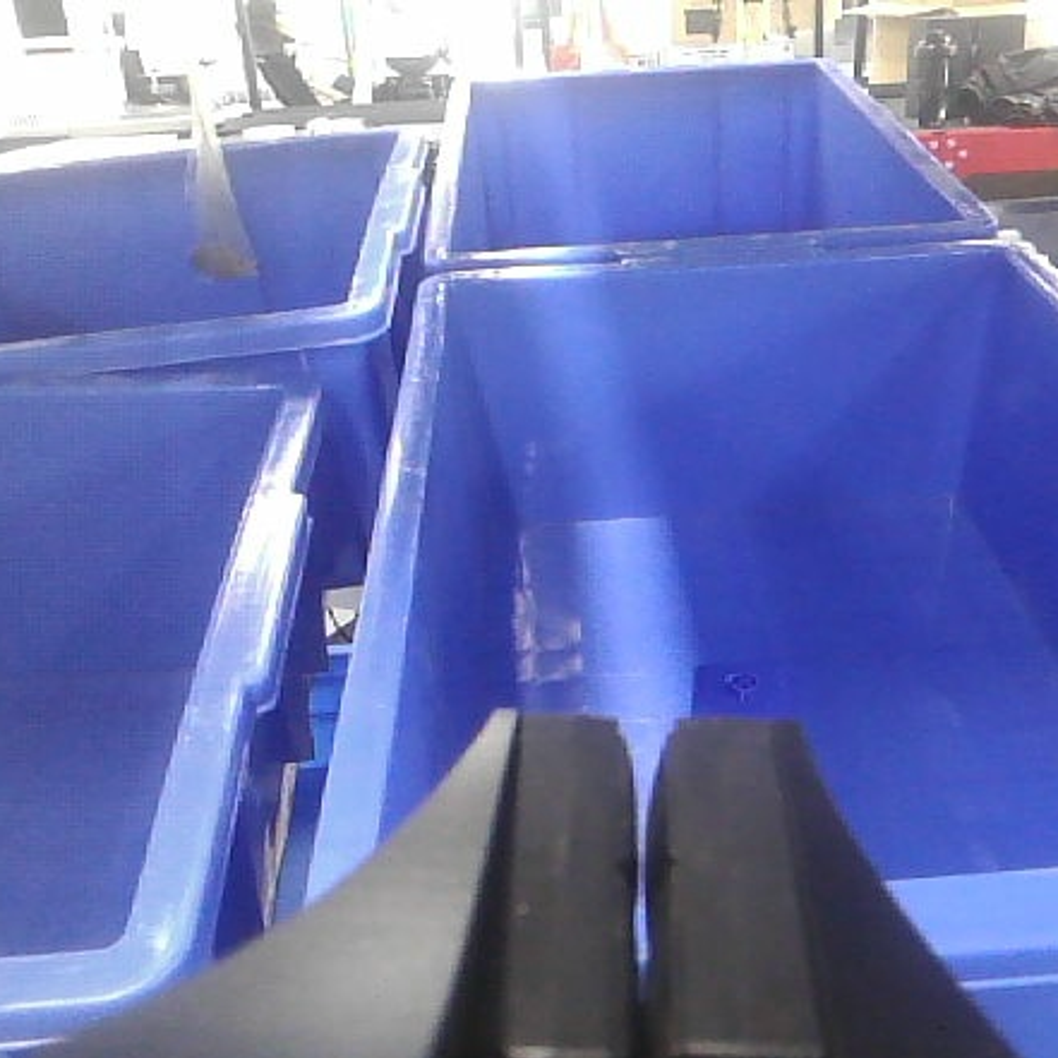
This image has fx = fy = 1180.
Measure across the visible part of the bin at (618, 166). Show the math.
True size ~ 34.4 cm
Edges: (437, 177), (921, 148)
Size in the image = sqrt((921 - 437)**2 + (177 - 148)**2) = 485 px
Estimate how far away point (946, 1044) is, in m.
0.07
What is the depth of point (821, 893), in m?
0.09
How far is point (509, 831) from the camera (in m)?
0.10
